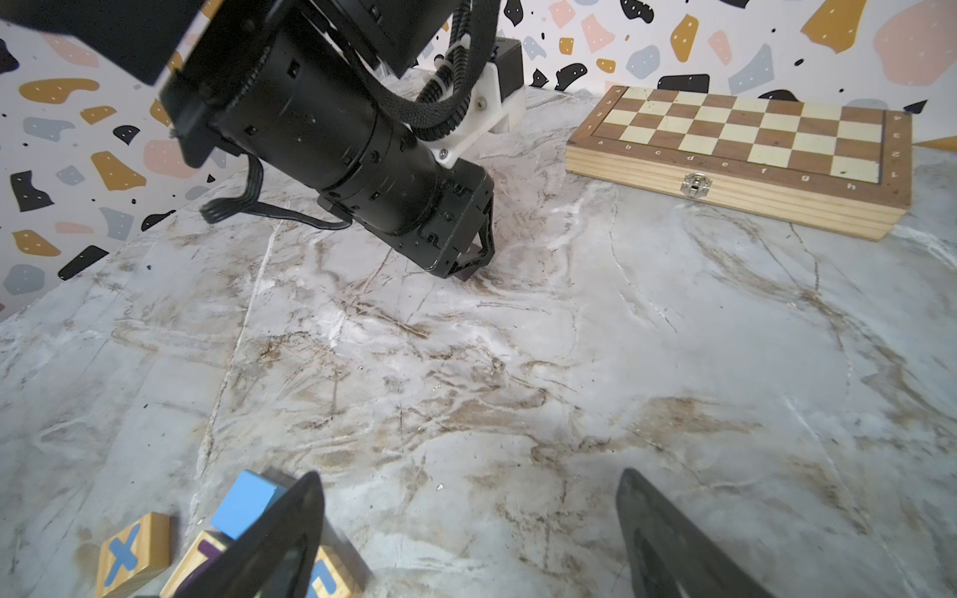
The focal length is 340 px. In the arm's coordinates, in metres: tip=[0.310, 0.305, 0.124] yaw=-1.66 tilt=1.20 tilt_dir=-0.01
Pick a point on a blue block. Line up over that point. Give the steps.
Blue block: pixel (254, 493)
Going straight down, the gripper lands at: (509, 546)
Offset right in the image ≈ -0.148 m
Offset up in the image ≈ 0.024 m
Image right, in the arm's axes = (cos(yaw), sin(yaw)) = (cos(-1.66), sin(-1.66)) = (-0.089, -0.996)
Image up, in the arm's axes = (-sin(yaw), cos(yaw)) = (0.996, -0.089)
Move = offset right × image right + offset up × image up = -0.148 × (-0.089, -0.996) + 0.024 × (0.996, -0.089) = (0.037, 0.145) m
Target = tip + move = (0.310, 0.305) + (0.037, 0.145) = (0.347, 0.450) m
Length of the move = √(0.037² + 0.145²) = 0.150 m
Already lined up (within 0.02 m)? 0.150 ≥ 0.02, so no
